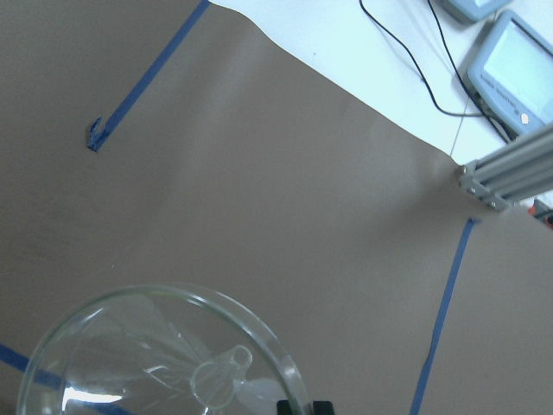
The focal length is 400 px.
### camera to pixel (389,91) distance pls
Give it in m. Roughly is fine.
Roughly 0.65 m.

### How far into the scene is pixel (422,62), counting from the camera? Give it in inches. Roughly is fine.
Close to 27 in.

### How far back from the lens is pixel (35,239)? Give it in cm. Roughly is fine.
It's roughly 33 cm from the lens.

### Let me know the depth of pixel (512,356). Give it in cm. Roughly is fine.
Approximately 45 cm.

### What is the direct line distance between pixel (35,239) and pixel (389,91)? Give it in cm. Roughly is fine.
Estimated: 54 cm.

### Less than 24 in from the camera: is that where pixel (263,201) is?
yes

